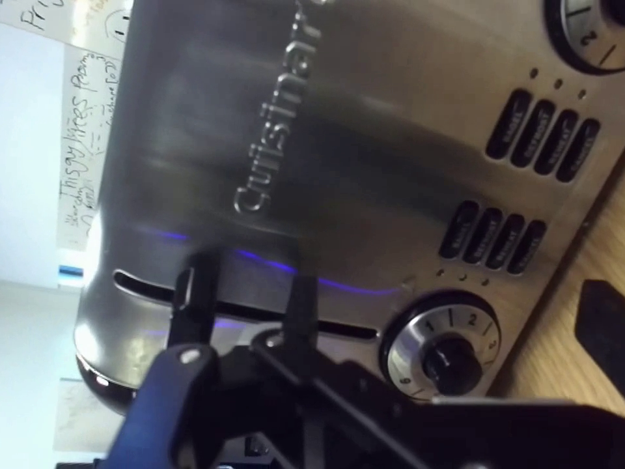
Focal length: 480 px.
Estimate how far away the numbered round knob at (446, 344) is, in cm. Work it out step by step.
Real size ≈ 4.8 cm
Edges: (382, 352), (500, 338)
Size in pixels = √((500 - 382)² + (352 - 338)²) = 119 px
Distance from the camera = focal length × real size / size in pixels = 480 × 4.8 / 119 = 19.4 cm
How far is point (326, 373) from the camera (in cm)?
9.5
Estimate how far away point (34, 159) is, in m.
2.658
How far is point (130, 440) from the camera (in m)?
0.083
